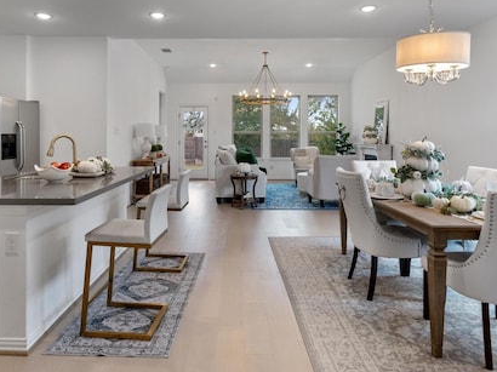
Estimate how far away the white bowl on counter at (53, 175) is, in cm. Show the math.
Opposite edges: (35, 172), (71, 175)
Physical size ≈ 27.1 cm
Apparent size = √((71 - 35)² + (175 - 172)²) = 36 px
Focal length ≈ 370 px
Distance from the camera = focal length × physical size / apparent size = 370 × 27.1 / 36 = 278.5 cm
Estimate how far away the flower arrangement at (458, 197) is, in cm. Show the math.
Opposite edges: (432, 199), (484, 199)
Physical size ≈ 34.4 cm
Apparent size = 484 - 432 = 52 px
Distance from the camera = focal length × physical size / apparent size = 370 × 34.4 / 52 = 244.8 cm
